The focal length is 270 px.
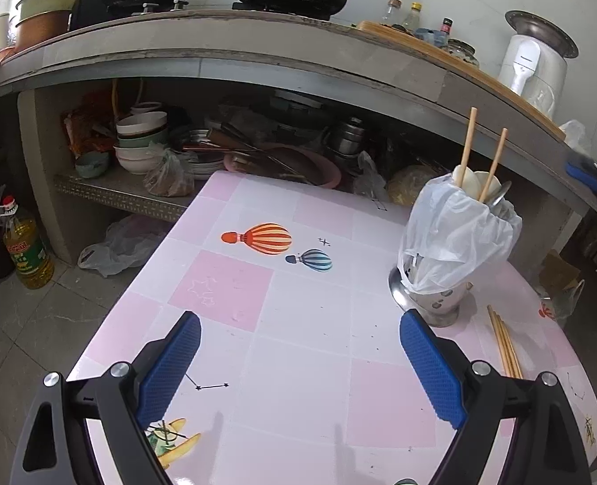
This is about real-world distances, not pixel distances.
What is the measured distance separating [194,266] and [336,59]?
0.328 metres

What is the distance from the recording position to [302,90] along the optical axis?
14.99 inches

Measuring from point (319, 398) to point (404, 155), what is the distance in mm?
718

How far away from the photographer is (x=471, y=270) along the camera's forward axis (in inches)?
9.45

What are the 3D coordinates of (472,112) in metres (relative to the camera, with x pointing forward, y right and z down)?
(0.220, 0.183, -0.137)

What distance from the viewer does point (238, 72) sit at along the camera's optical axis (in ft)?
1.207

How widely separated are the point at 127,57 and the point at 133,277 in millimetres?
725

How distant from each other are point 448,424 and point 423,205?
244 mm

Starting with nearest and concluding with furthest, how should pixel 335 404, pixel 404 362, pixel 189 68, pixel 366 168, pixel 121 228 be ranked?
pixel 335 404, pixel 404 362, pixel 189 68, pixel 366 168, pixel 121 228

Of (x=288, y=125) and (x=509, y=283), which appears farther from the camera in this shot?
(x=288, y=125)

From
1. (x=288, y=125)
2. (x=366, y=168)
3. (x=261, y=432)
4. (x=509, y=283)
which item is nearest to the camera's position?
(x=261, y=432)

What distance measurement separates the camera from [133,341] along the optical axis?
0.706 ft

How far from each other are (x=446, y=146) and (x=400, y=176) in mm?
380

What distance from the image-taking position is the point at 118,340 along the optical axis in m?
0.210

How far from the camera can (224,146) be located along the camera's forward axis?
0.609 meters

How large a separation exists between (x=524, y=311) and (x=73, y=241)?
130.5cm

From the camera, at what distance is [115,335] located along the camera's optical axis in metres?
0.214

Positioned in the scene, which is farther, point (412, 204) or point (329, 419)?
point (412, 204)

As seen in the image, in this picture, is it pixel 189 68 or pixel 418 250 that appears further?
pixel 189 68

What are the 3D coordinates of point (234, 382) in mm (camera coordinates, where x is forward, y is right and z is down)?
(215, -58, 124)

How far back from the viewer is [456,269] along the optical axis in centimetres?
25.4

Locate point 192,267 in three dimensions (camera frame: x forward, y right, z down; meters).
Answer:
(0.308, -0.127, 0.030)

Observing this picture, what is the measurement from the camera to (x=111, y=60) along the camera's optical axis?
1.064ft
